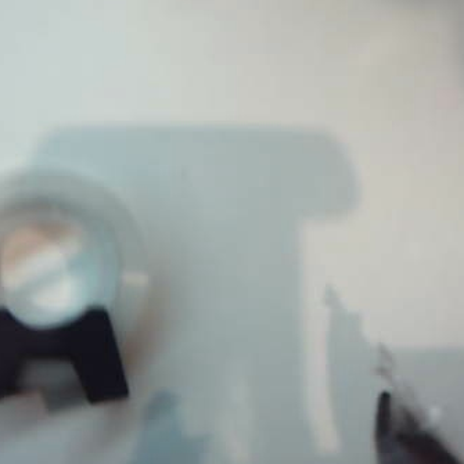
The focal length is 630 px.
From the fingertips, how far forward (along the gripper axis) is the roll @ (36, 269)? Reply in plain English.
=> Counting only the direction the gripper points, the roll @ (36, 269) is ahead of the jaw tips by 5.7 cm.
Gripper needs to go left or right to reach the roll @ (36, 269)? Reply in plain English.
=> From the hand's current position, the roll @ (36, 269) is to the left.
